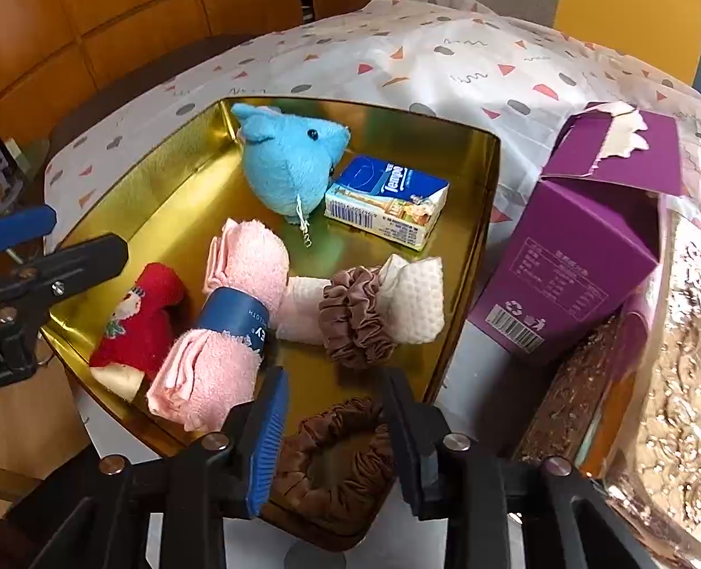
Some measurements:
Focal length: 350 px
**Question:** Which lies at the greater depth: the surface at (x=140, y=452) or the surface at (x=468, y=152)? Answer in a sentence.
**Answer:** Out of the surface at (x=140, y=452) and the surface at (x=468, y=152), the one further from the camera is the surface at (x=468, y=152).

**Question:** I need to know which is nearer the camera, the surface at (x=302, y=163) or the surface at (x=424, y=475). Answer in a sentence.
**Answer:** From the camera's viewpoint, the closer of the surface at (x=302, y=163) and the surface at (x=424, y=475) is the surface at (x=424, y=475).

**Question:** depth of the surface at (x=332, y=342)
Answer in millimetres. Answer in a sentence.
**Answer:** From the viewpoint of this photo, the surface at (x=332, y=342) is 175 millimetres away.

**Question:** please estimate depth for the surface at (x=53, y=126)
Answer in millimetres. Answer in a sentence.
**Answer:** The camera is separated from the surface at (x=53, y=126) by 564 millimetres.

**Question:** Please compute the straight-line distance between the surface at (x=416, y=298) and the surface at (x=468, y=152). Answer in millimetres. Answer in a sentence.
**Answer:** From the surface at (x=416, y=298) to the surface at (x=468, y=152) it is 158 millimetres.

